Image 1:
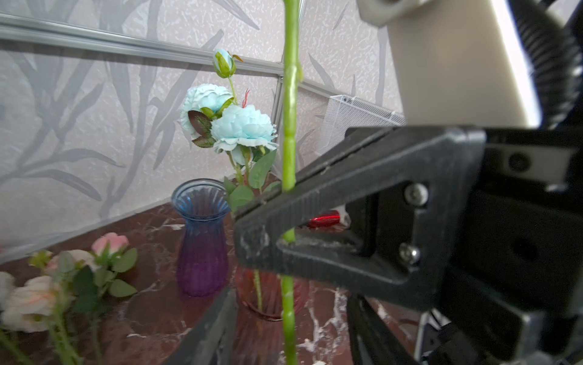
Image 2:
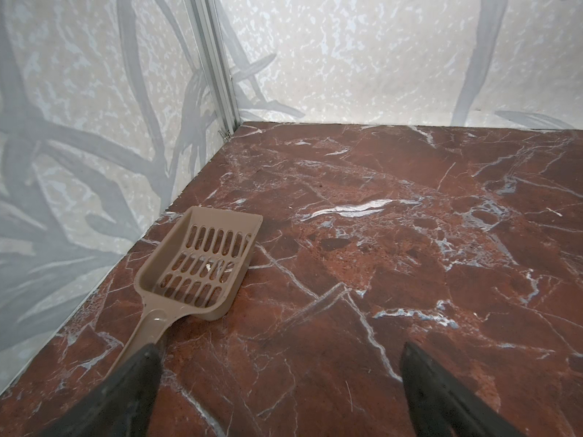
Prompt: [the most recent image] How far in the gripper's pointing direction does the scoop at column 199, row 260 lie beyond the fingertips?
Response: 13 centimeters.

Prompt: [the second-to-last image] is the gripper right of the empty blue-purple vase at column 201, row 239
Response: Yes.

